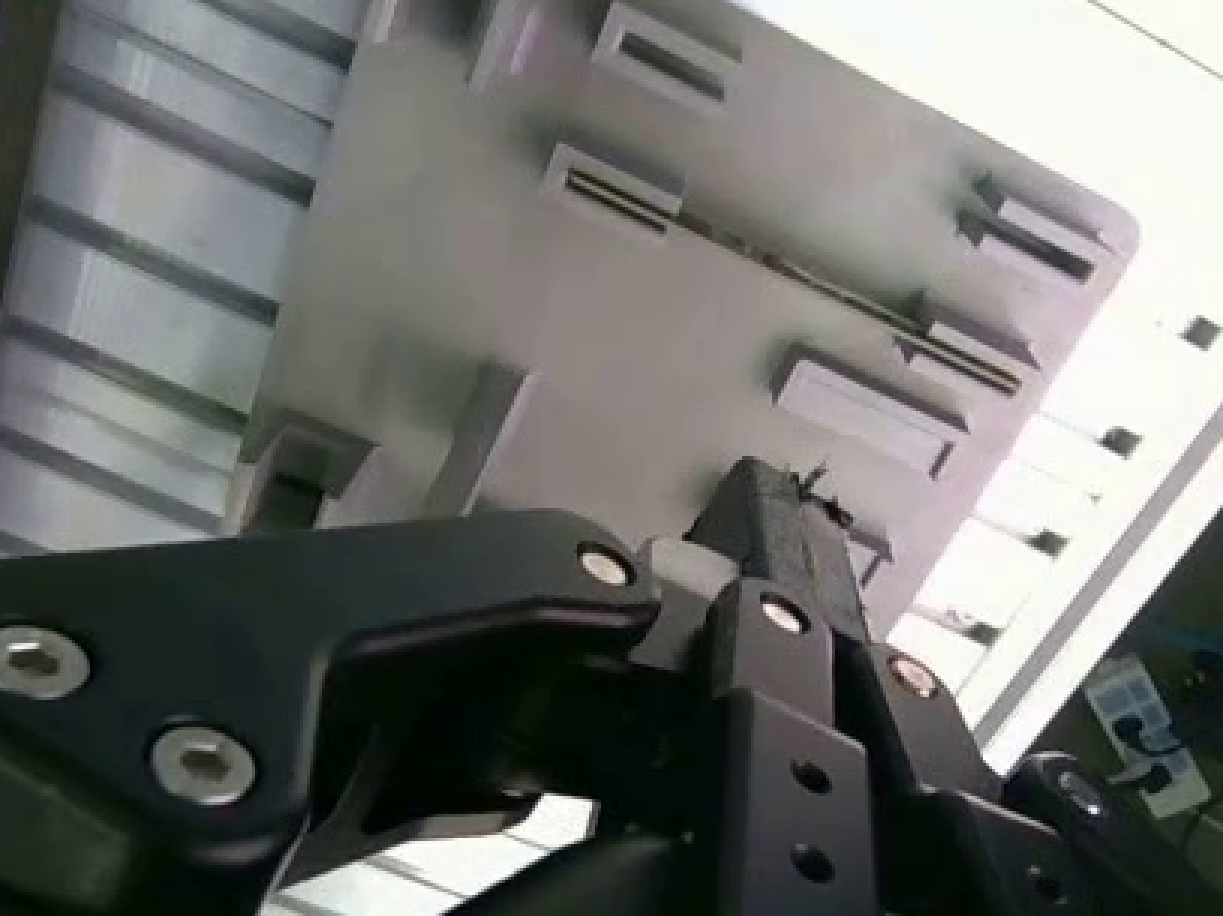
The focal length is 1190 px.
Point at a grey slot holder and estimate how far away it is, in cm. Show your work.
Pixel: (638, 46)
Opposite edges: (601, 28), (724, 90)
Size in the image = √((724 - 601)² + (90 - 28)²) = 138 px
Real size ≈ 3.5 cm
Distance from the camera = focal length × real size / size in the image = 1190 × 3.5 / 138 = 30.2 cm
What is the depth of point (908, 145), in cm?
32.2
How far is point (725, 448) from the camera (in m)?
0.368
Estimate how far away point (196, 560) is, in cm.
8.6
